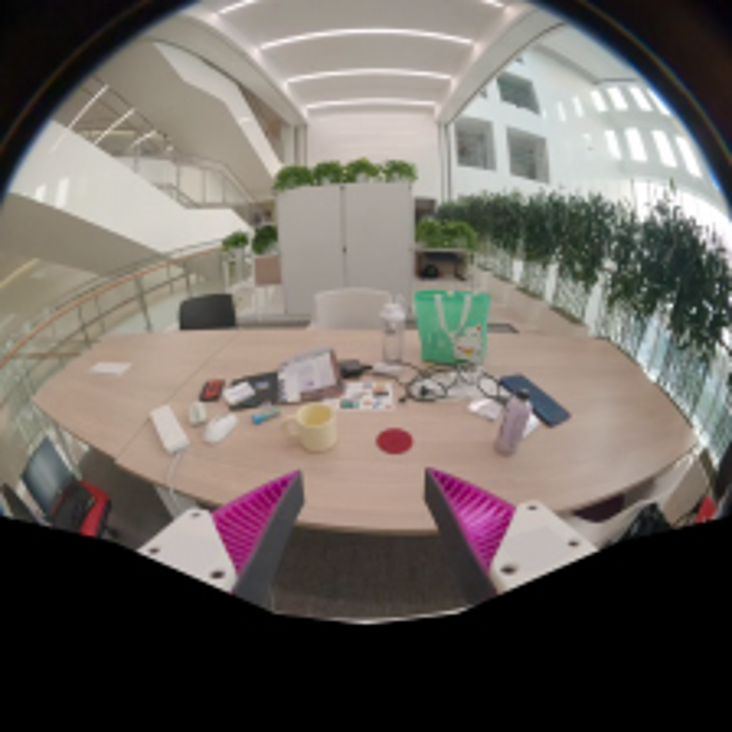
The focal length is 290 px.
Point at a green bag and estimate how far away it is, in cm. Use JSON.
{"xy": [452, 325], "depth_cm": 96.1}
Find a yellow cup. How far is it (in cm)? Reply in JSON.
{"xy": [315, 416], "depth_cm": 69.7}
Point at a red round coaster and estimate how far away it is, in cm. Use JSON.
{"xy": [390, 439], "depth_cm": 69.4}
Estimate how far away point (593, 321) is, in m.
2.41
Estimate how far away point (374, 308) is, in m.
1.42
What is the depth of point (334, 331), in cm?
135.6
